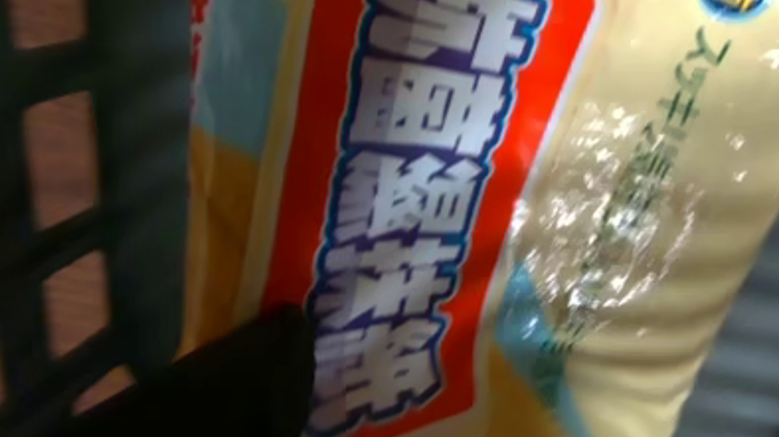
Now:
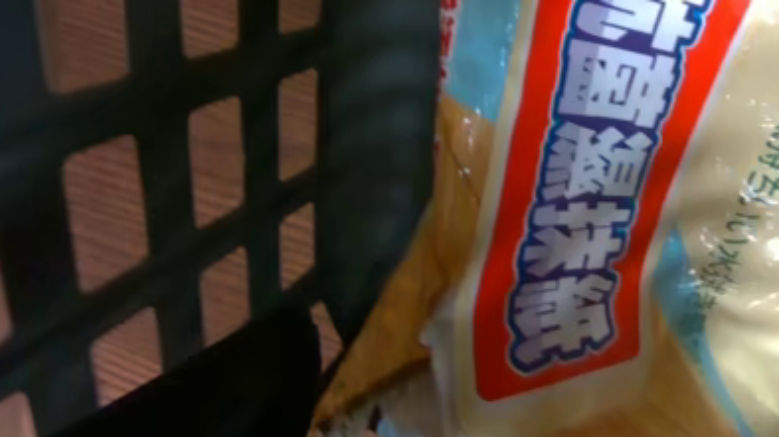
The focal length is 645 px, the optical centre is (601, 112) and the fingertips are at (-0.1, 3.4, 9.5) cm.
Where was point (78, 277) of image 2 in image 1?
out of view
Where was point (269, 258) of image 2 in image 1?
[31, 326]
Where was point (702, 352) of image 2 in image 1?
[559, 397]
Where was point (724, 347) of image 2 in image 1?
[585, 389]
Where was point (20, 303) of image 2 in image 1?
out of view
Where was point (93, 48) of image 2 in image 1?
out of view
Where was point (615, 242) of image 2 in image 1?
[441, 282]
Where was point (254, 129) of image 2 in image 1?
out of view
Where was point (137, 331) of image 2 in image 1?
out of view
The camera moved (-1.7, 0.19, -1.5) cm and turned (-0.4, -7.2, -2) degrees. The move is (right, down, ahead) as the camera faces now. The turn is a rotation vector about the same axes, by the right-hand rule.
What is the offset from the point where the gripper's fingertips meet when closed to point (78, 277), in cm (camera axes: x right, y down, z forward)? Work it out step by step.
Match in image 1: out of view, so can't triangulate
Depth ≈ 10.9 cm
Right of the camera ≈ -9.0 cm
Down from the camera ≈ 2.8 cm
From the fingertips = (right, down, depth) − fingertips = (-9.0, 2.8, 10.9) − (-0.1, 3.4, 9.5) = (-8.9, -0.6, 1.4) cm
Between the fingers? no
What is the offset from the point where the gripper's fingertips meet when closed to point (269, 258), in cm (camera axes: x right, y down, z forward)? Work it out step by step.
Match in image 1: (31, 326)
Lens distortion: small
Corrected for the turn = (31, 326) rotated by (0.4, 7.2, 2) degrees = (156, 284)
Shift in x = 156 − 269 = -113 px
Pixels from centre = 156 − 601 = -445 px
Depth = (focal length × move right − pixels from centre × move ahead) / shift = (645 × (-1.7) − (-445) × (-1.5)) / (-113) = (-1096.5 − 667.5) / (-113) = -1764 / (-113) = 15.6 cm
Right of the camera = (x − centre x) × depth / focal length = (269 − 601) × 15.6 / 645 = -8.0 cm
Down from the camera = (y − centre y) × depth / focal length = (258 − 112) × 15.6 / 645 = 3.5 cm
From the fingertips = (right, down, depth) − fingertips = (-8.0, 3.5, 15.6) − (-0.1, 3.4, 9.5) = (-7.9, 0.1, 6.1) cm
Between the fingers? no
